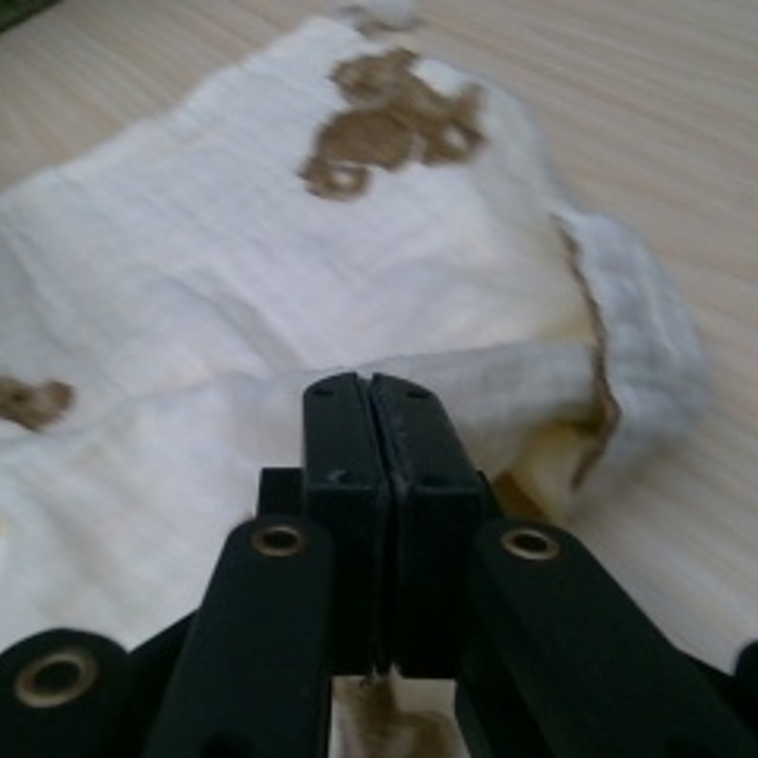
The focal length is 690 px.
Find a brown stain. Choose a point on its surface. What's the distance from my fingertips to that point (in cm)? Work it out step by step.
Where the fingertips would meet: at (350, 418), depth ≈ 11.2 cm
Brown stain: at (402, 124), depth ≈ 23.1 cm
Ahead = object depth − fingertip depth = 23.1 − 11.2 = 11.9 cm
Right of the fingertips ≈ 2.7 cm
Down from the fingertips ≈ -9.2 cm
Total distance = √(ahead² + right² + down²) = √(11.9² + 2.7² + (-9.2)²) = 15.3 cm
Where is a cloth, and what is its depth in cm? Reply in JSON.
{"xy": [165, 279], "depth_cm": 21.0}
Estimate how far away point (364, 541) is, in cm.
7.5
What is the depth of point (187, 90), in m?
0.263
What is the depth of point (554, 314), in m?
0.178
